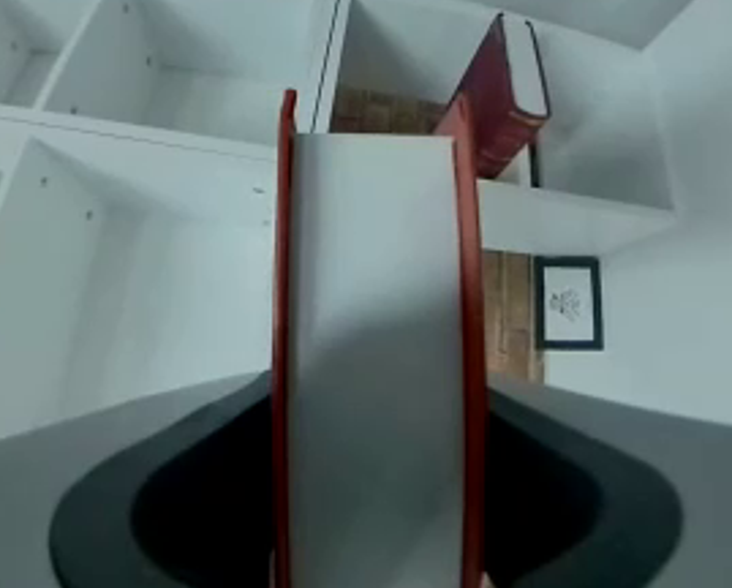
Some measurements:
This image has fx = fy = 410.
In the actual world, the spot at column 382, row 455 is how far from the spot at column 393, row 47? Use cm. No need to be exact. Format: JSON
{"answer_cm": 62}
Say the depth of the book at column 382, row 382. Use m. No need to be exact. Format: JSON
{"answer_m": 0.09}
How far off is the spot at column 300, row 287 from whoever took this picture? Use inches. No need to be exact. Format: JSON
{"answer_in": 4}
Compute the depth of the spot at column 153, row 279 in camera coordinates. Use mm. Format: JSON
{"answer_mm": 600}
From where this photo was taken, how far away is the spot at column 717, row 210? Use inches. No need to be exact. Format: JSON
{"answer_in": 17}
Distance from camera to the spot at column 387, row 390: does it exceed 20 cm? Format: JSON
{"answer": false}
